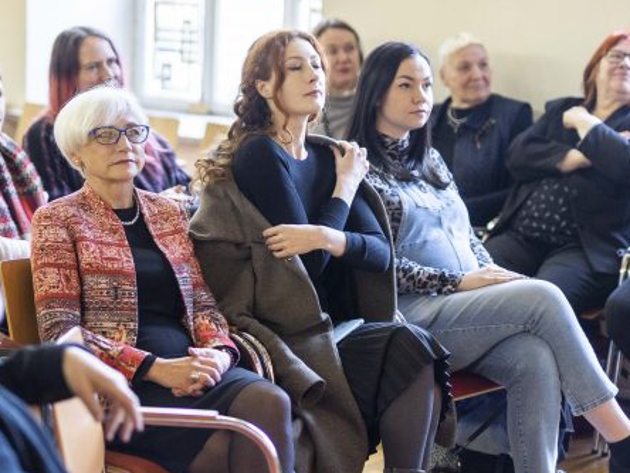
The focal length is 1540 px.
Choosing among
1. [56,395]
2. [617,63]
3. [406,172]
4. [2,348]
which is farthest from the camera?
[617,63]

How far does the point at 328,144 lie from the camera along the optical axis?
4.10 metres

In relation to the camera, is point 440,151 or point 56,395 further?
point 440,151

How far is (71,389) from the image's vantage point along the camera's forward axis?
95.6 inches

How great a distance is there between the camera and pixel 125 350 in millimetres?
3421

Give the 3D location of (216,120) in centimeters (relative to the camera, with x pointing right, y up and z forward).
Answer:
(-46, 55, 721)

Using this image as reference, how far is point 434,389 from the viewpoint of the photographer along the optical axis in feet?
12.3

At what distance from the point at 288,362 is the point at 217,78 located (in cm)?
393

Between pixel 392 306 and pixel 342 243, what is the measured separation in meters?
0.25

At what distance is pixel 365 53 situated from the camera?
6.19 m

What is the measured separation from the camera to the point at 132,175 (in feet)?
12.0

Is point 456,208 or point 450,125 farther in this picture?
point 450,125

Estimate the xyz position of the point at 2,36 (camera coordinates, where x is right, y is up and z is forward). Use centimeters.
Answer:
(-154, 99, 746)

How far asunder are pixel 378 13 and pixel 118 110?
269cm

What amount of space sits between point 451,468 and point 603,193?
132 cm

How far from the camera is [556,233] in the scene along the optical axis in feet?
17.7

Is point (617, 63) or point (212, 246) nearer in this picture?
point (212, 246)

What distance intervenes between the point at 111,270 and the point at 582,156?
2.28 metres

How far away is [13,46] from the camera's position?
24.3ft

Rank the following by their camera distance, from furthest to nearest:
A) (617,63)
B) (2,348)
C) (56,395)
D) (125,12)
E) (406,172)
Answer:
(125,12), (617,63), (406,172), (2,348), (56,395)

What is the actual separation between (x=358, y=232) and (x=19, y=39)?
380 cm

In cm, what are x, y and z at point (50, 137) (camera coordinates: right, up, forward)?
(-86, 32, 493)

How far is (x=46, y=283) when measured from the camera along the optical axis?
3.46 m
